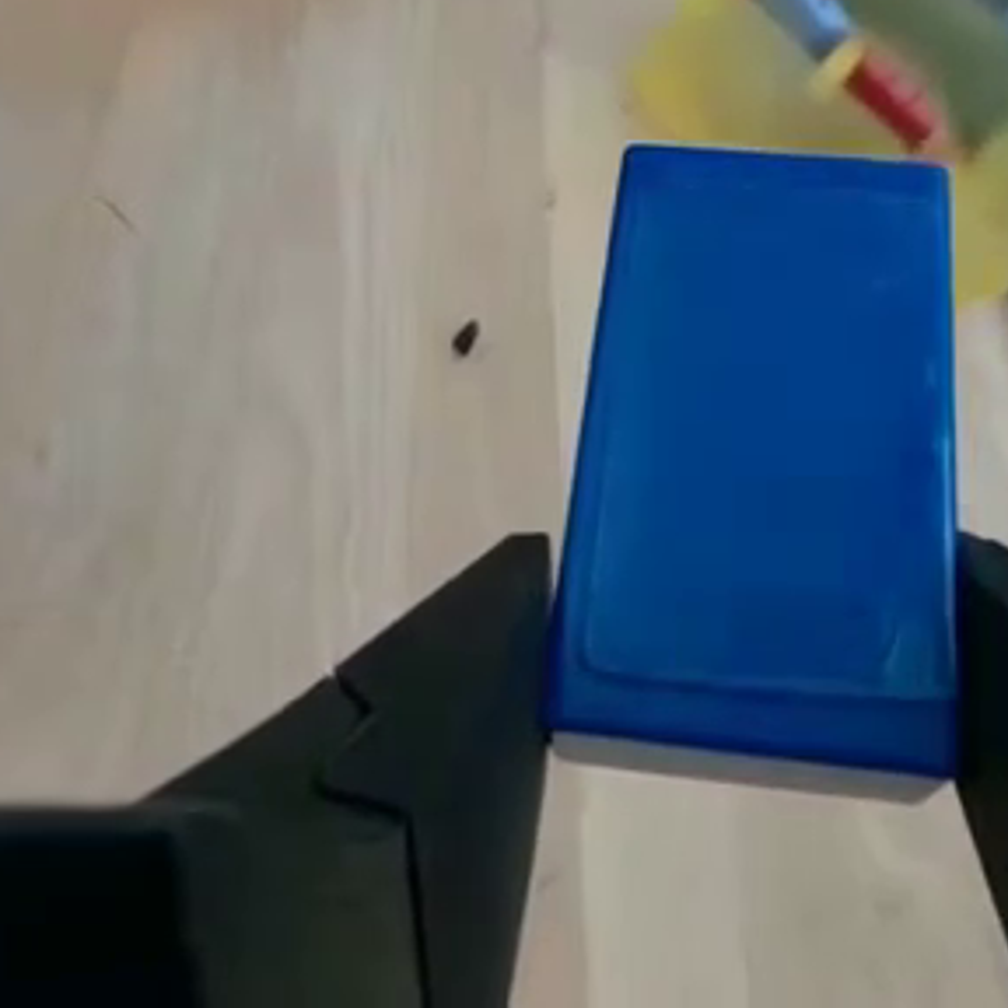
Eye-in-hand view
| the blue block @ (x=754, y=582) grip opening (centimeters) | 3.3 |
| depth at the blue block @ (x=754, y=582) (centimeters) | 9.5 |
